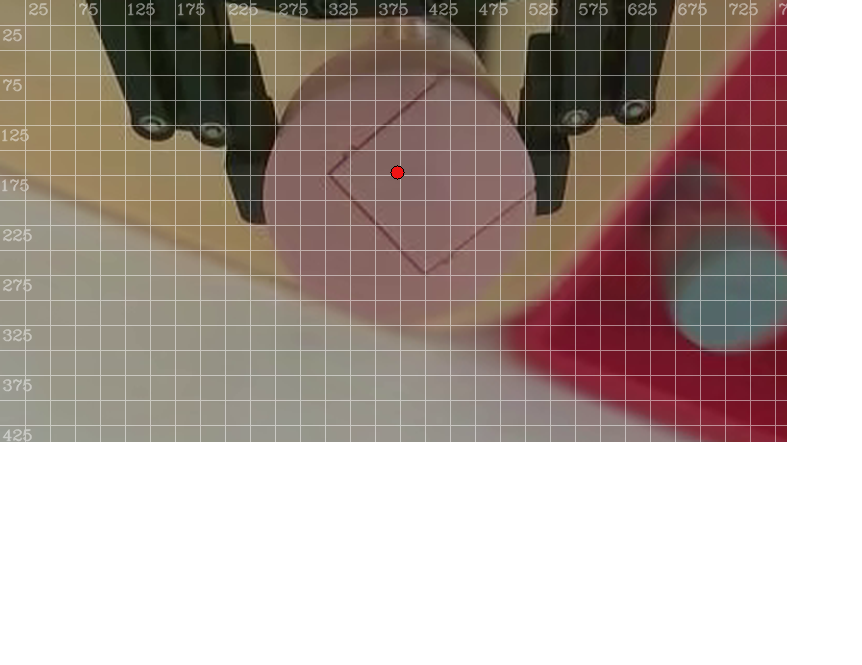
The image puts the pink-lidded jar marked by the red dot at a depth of 15.4 centimeters.
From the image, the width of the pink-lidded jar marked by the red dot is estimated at 5.1 centimeters.
